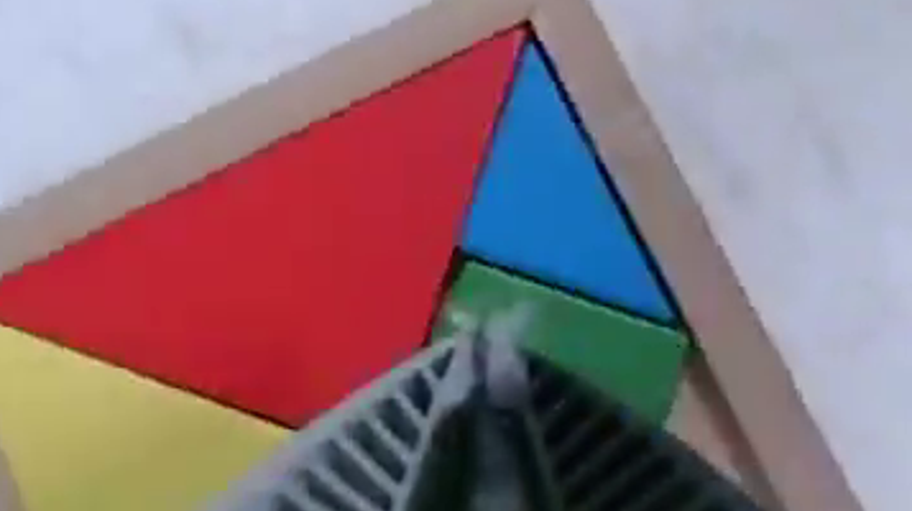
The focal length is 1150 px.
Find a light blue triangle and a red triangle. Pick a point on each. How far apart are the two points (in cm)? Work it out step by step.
Light blue triangle: pixel (545, 221), depth ~ 17.1 cm
Red triangle: pixel (279, 279), depth ~ 17.0 cm
Difference across the image ~ 4.0 cm
Depth difference = 17.1 - 17.0 = 0.1 cm
Straight-line distance = sqrt(difference across the image**2 + depth difference**2) = sqrt(4.0**2 + 0.1**2) = 4.0 cm
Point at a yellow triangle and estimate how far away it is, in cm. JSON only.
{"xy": [113, 456], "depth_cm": 16.7}
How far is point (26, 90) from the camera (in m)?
0.184
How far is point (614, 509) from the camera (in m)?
0.102
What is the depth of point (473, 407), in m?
0.119
